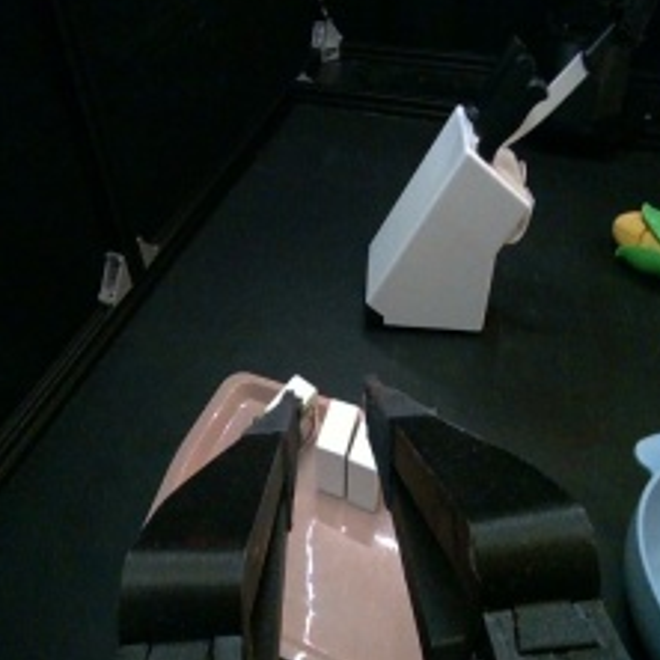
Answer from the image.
**The surface at column 435, row 370 vs the board at pixel column 343, row 587: is the first one farther from the camera? (yes/no)**
Yes.

**The surface at column 506, row 331 vs the surface at column 46, row 435: is the first one farther from the camera? (yes/no)**
Yes.

**The surface at column 28, row 102 vs the surface at column 224, row 230: is the first one farther from the camera? (yes/no)**
No.

**The surface at column 643, row 631 vs the surface at column 420, row 385: is the first one farther from the camera? (yes/no)**
No.

**Now find how far the surface at column 28, row 102 is from the board at pixel column 343, row 587. Report lengths in mm. Number only.**
377

**What's the 3D distance the surface at column 643, row 631 to the surface at column 435, row 370 in mm? Number only.**
220

